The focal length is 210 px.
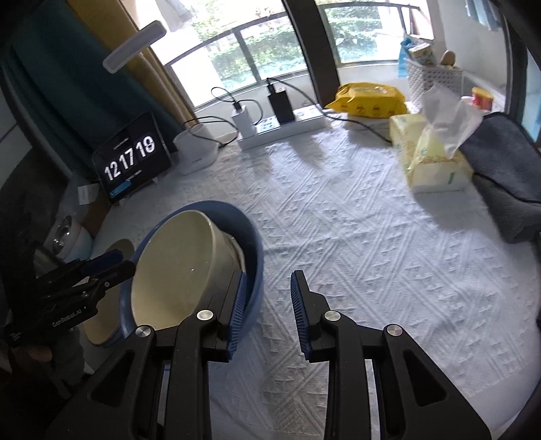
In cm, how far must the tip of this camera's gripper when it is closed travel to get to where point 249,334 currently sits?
10.1

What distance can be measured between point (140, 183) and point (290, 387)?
1.818 feet

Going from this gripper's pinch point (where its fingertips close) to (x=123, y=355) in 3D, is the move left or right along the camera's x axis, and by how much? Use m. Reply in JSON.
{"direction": "left", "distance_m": 0.053}

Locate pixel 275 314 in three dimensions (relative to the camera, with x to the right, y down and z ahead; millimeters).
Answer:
(7, 94, 195)

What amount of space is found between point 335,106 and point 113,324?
20.67 inches

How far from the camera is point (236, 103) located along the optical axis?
367 mm

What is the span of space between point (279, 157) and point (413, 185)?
0.230 meters

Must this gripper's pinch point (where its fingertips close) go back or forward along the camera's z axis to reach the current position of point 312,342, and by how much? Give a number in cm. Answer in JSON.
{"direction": "back", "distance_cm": 6.0}

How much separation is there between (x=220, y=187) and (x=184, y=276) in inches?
8.68

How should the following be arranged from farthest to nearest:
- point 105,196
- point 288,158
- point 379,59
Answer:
1. point 379,59
2. point 105,196
3. point 288,158

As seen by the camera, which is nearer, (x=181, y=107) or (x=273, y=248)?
(x=273, y=248)

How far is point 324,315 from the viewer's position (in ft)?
0.255

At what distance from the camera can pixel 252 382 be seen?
0.510 ft

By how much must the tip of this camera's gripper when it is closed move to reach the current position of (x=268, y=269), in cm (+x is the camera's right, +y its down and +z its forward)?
(0.0, 1.8, 10.1)

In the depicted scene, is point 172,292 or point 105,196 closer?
point 172,292

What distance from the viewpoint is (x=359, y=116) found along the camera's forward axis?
0.314 m

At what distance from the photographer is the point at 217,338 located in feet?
0.227

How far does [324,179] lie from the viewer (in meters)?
0.284

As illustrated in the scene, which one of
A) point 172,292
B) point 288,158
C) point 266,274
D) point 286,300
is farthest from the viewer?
point 288,158

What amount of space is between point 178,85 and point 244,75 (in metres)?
0.675

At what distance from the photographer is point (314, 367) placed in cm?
14.8

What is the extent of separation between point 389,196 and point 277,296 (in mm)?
178

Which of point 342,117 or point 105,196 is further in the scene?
point 105,196

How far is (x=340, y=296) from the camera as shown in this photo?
0.598ft

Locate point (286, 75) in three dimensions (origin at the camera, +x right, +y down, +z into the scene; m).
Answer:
(0.168, -1.318, 1.549)

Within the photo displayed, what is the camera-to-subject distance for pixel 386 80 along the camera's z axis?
4.362 feet

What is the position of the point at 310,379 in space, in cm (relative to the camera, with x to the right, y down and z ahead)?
(3.8, 13.9, 14.2)
